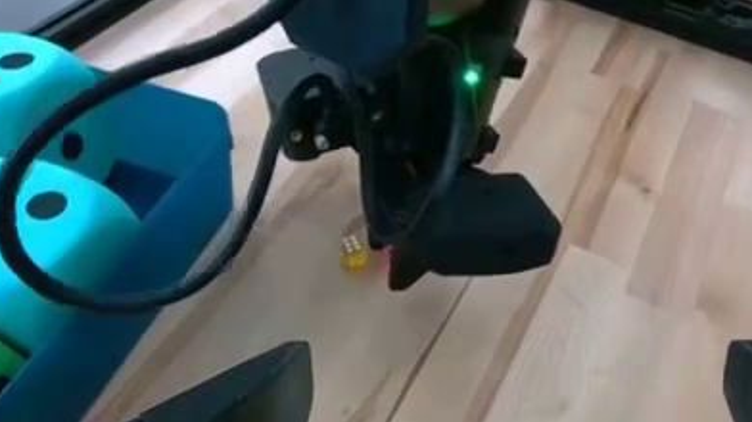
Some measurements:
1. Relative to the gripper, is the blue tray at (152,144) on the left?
yes
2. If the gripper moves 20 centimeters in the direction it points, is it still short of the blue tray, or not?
yes
